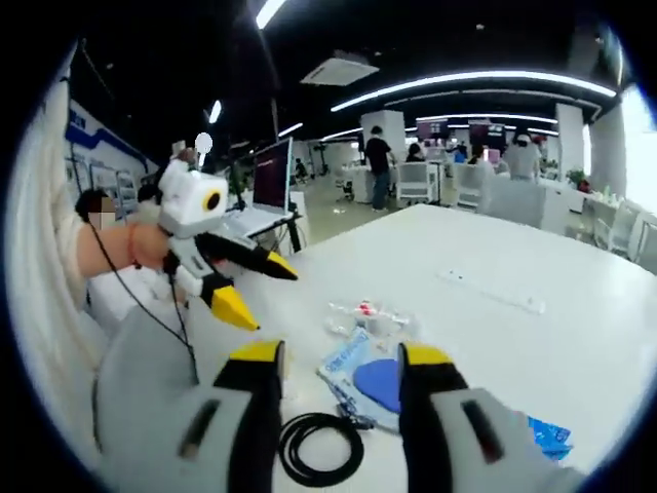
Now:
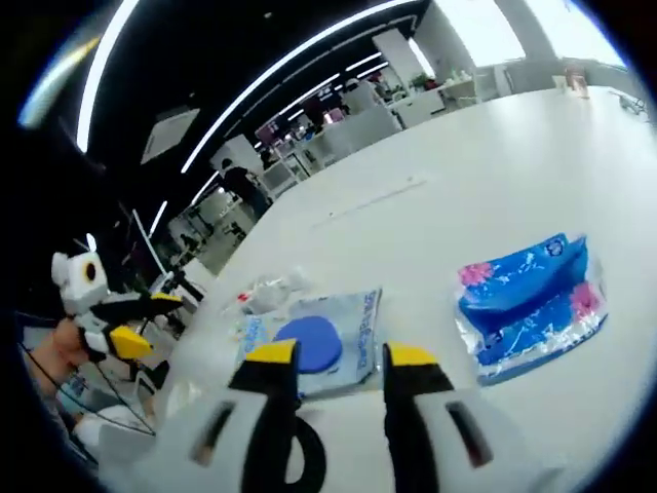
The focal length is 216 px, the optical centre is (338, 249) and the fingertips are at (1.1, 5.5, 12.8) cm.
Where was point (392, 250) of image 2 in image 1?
[491, 357]
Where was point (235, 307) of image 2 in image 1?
[350, 311]
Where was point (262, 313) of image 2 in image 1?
[370, 333]
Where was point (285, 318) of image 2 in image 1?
[387, 353]
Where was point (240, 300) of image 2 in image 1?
[361, 310]
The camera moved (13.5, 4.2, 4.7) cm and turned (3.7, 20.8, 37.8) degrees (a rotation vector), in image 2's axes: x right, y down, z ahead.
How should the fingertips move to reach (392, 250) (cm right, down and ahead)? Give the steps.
Same point in image 1: (491, 357)
Lens distortion: too large to triangulate
Depth by eye ≈ 28.5 cm
Right of the camera ≈ 7.3 cm
Down from the camera ≈ 0.1 cm
From the fingertips = (right, down, depth) − fingertips = (7.3, 0.1, 28.5) − (1.1, 5.5, 12.8) = (6.2, -5.4, 15.7) cm
Between the fingers? no
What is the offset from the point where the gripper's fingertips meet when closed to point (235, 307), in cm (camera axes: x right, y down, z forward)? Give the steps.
Same point in image 1: (350, 311)
Lens distortion: too large to triangulate
Depth by eye ≈ 30.4 cm
Right of the camera ≈ -16.3 cm
Down from the camera ≈ 9.2 cm
From the fingertips = (right, down, depth) − fingertips = (-16.3, 9.2, 30.4) − (1.1, 5.5, 12.8) = (-17.4, 3.7, 17.6) cm
Between the fingers? no
